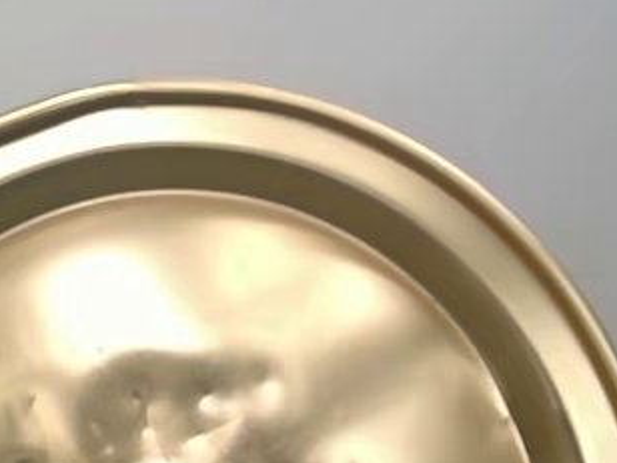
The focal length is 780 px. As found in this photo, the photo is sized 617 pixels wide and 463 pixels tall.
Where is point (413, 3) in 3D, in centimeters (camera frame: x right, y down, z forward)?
(6.0, -13.2, 47.8)

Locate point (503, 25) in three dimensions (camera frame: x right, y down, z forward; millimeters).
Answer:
(114, -121, 487)

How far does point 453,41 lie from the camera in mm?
482

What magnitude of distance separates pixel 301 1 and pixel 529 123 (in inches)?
6.06

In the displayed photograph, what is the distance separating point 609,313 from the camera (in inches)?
19.95

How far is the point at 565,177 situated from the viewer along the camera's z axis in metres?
0.489

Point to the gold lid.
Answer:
[183,413]

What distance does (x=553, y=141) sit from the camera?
0.489 meters

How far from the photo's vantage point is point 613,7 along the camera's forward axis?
0.497m

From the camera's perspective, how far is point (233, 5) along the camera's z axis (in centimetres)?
45.6

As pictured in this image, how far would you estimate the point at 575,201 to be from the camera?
490 mm

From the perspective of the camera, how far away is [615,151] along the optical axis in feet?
1.621
